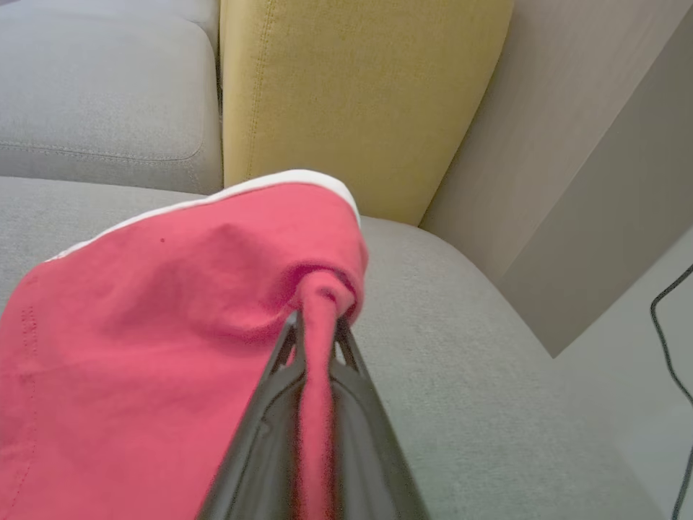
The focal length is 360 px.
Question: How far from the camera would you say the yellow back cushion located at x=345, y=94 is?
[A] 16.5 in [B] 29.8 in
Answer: [A] 16.5 in

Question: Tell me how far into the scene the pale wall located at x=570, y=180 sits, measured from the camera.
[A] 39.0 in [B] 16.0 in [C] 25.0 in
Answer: [B] 16.0 in

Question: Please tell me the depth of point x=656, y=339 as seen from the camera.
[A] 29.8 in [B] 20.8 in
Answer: [B] 20.8 in

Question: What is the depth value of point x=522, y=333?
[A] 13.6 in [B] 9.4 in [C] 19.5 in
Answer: [A] 13.6 in

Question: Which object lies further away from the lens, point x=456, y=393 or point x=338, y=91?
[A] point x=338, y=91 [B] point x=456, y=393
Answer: [A] point x=338, y=91

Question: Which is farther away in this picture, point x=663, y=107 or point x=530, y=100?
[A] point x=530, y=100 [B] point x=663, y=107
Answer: [A] point x=530, y=100

